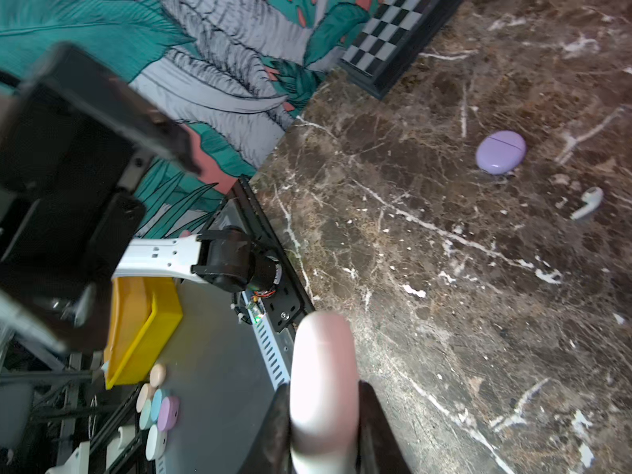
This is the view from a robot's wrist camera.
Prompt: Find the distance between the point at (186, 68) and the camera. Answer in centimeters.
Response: 53cm.

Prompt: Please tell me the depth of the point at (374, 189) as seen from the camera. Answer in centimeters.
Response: 43cm.

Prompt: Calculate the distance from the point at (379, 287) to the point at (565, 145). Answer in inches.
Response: 10in.

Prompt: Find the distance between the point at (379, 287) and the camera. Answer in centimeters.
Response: 38cm.

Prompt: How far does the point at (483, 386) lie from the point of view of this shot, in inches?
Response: 11in.

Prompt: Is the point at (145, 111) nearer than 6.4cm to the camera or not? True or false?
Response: False.

